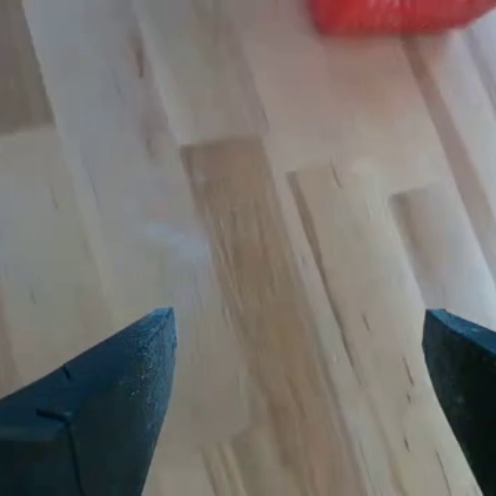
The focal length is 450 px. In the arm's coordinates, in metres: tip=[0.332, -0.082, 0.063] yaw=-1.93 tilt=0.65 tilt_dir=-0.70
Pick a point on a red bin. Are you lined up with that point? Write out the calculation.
Red bin: at (353, 22)
Spot straight below the gripper: (241, 340)
Error right in the image ≈ 0.049 m
Error up in the image ≈ 0.150 m
Image right, in the arm's axes = (cos(yaw), sin(yaw)) = (cos(-1.93), sin(-1.93)) = (-0.352, -0.936)
Image up, in the arm's axes = (-sin(yaw), cos(yaw)) = (0.936, -0.352)
Move = error right × image right + error up × image up = 0.049 × (-0.352, -0.936) + 0.150 × (0.936, -0.352) = (0.123, -0.099) m
Goal = tip + move = (0.332, -0.082) + (0.123, -0.099) = (0.455, -0.181) m
Length of the move = √(0.123² + (-0.099)²) = 0.158 m
Lined up (within 0.02 m)? 0.158 ≥ 0.02, so no
